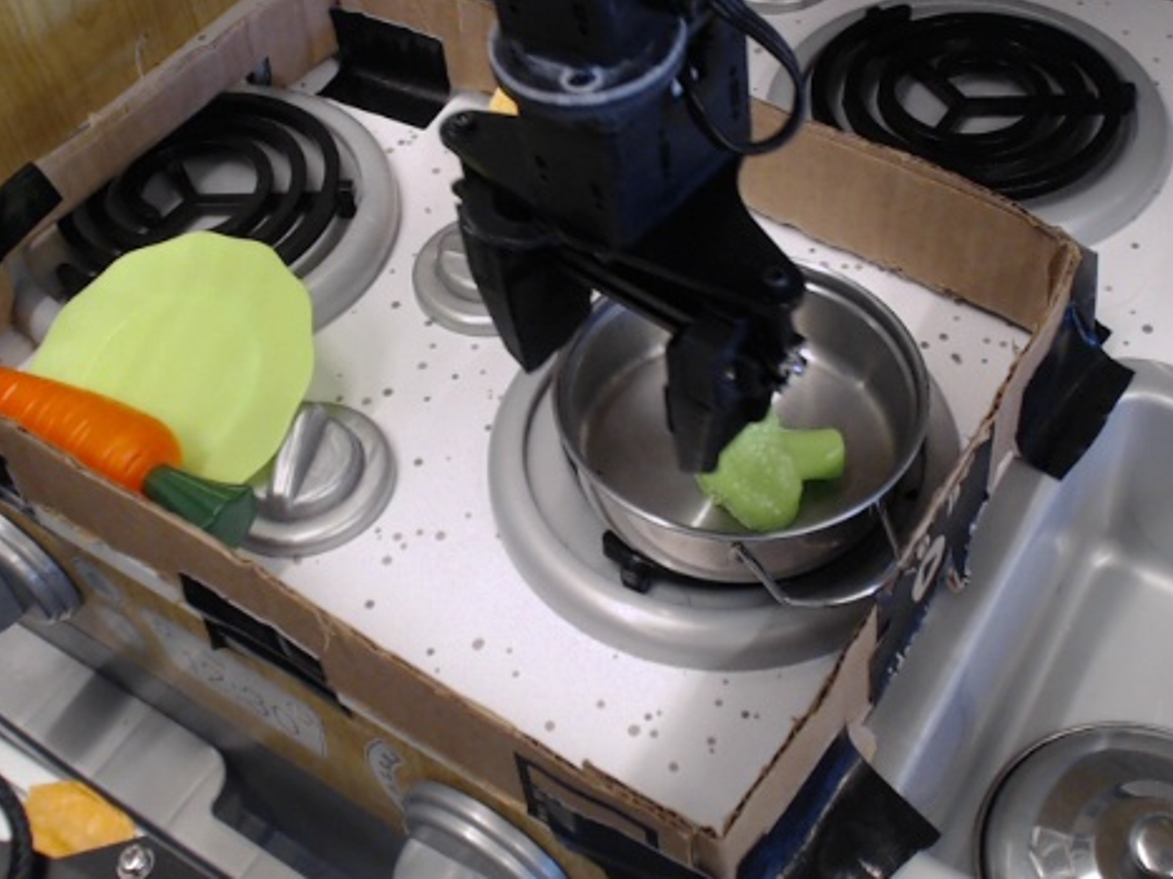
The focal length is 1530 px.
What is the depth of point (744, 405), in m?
0.367
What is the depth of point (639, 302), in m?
0.348
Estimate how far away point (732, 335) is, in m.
0.326
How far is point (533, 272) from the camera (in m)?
0.380
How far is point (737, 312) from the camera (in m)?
0.326
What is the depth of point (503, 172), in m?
0.348
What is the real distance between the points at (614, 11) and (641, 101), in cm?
2.1
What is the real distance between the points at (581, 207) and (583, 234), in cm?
0.8
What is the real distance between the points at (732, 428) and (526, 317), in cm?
5.8
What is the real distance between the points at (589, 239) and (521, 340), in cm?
6.1
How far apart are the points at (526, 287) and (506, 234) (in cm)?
2.0
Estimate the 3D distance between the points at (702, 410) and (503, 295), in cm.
6.2
